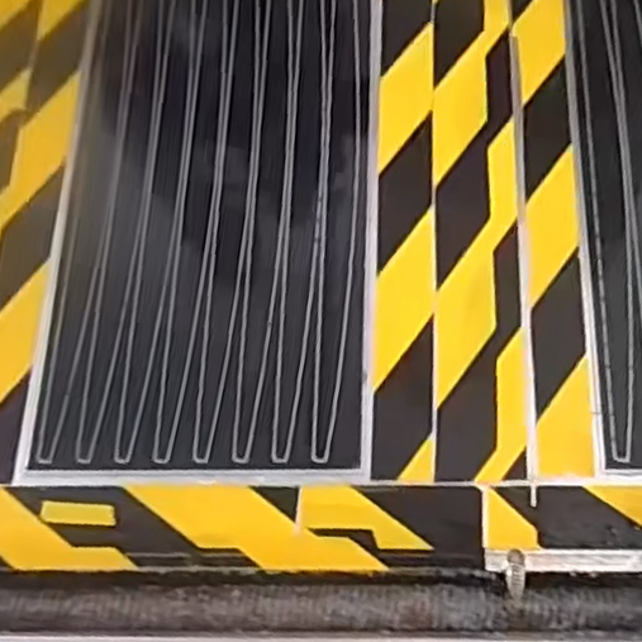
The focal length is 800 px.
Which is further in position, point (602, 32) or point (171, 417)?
point (602, 32)

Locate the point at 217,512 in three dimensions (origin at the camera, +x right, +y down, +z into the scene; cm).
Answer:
(-6.5, 12.1, 50.7)

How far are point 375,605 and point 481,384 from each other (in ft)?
0.51

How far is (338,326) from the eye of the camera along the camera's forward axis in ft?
1.79

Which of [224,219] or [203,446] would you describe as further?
[224,219]

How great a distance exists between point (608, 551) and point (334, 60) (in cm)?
40.9

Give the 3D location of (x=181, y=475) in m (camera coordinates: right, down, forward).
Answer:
(-0.089, 0.101, 0.525)

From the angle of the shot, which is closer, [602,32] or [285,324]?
[285,324]

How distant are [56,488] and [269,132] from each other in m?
0.29

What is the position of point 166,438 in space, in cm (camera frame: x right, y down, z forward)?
(-10.0, 7.8, 53.5)

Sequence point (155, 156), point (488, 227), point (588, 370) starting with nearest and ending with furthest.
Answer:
1. point (588, 370)
2. point (488, 227)
3. point (155, 156)

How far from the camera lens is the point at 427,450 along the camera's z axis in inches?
19.87

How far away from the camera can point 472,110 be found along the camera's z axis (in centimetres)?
59.8

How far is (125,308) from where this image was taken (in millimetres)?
571

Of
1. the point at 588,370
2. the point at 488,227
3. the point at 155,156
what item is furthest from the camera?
the point at 155,156

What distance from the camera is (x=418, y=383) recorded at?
0.52 meters

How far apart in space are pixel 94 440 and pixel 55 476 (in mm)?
33

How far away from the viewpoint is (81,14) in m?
0.69

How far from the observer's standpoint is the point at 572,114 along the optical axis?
0.58 meters

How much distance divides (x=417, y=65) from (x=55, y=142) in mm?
278

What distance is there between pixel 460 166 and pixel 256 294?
6.82 inches

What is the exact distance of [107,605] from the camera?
0.52 metres

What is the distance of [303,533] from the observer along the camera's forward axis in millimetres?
495
